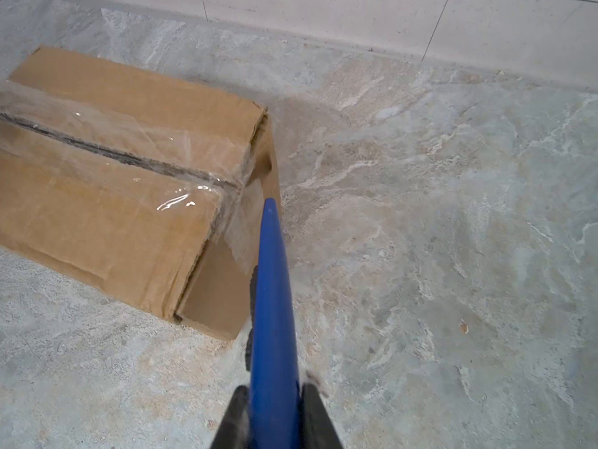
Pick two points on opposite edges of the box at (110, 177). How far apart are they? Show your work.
True span ≈ 12.7 cm
Opposite edges: (70, 276), (153, 72)
Span in pixels = √((153 - 70)² + (276 - 72)²) = 220 px
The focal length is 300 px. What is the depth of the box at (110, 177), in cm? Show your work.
Distance = focal length · true span / span in pixels = 300 · 12.7 / 220 = 17.3 cm
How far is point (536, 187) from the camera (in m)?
0.318
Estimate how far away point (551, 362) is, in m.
0.258
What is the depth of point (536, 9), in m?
0.333
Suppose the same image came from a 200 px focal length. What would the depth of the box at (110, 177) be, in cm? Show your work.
Distance = focal length · true span / span in pixels = 200 · 12.7 / 220 = 11.5 cm
